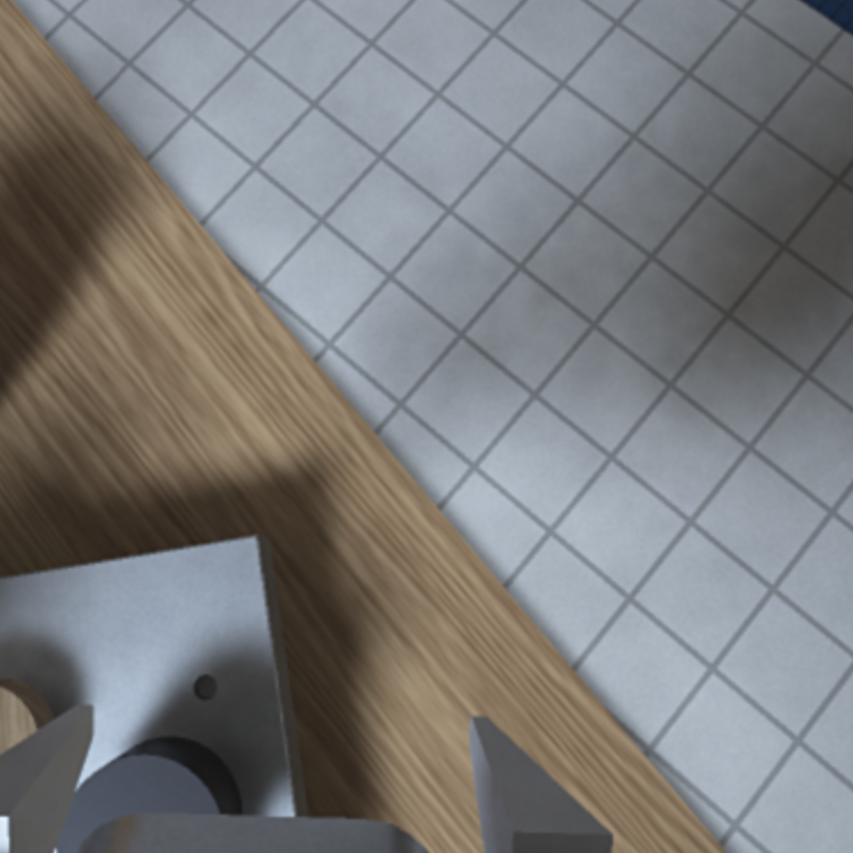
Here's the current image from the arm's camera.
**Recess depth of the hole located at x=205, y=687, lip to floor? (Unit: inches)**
0.2 in

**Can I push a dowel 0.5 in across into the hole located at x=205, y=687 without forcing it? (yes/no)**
no

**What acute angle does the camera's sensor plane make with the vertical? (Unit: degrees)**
81 deg

